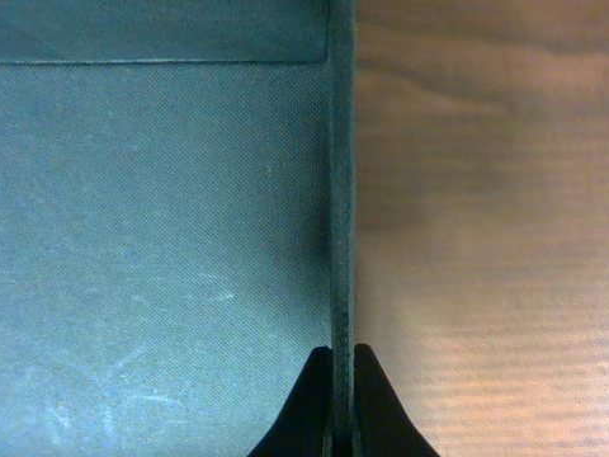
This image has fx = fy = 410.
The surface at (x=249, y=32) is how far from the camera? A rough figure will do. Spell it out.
Thirteen centimetres
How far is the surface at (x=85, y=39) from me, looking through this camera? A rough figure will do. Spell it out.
Thirteen centimetres
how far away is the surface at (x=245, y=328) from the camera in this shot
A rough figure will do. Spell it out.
Fourteen centimetres
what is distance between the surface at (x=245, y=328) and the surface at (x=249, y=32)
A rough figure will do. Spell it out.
Ten centimetres
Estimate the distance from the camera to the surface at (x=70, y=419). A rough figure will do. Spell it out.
Fifteen centimetres
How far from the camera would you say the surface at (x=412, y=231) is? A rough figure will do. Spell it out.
Fourteen centimetres
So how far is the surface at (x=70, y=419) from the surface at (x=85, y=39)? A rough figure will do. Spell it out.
Thirteen centimetres
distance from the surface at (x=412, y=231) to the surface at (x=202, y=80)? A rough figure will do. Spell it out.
Nine centimetres
